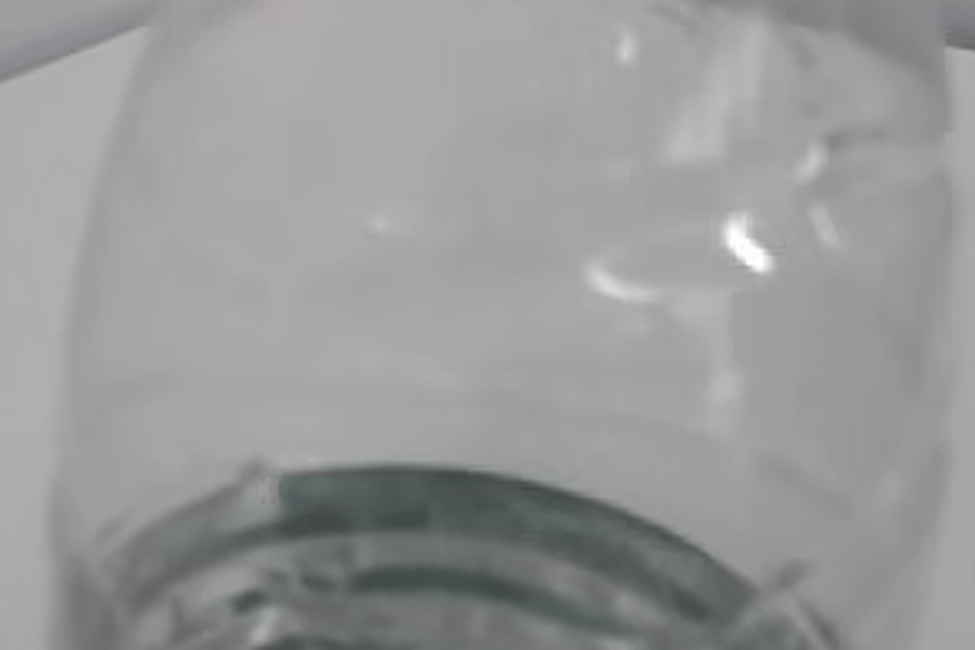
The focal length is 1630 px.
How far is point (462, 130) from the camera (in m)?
0.480
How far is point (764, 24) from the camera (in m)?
0.619
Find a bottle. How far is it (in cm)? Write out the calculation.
Pixel: (505, 402)
Edges: (57, 494), (936, 515)
Span in the image = √((936 − 57)² + (515 − 494)²) = 879 px
Real span ≈ 16.7 cm
Distance = focal length × real span / span in the image = 1630 × 16.7 / 879 = 31.0 cm
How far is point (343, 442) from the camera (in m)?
0.315
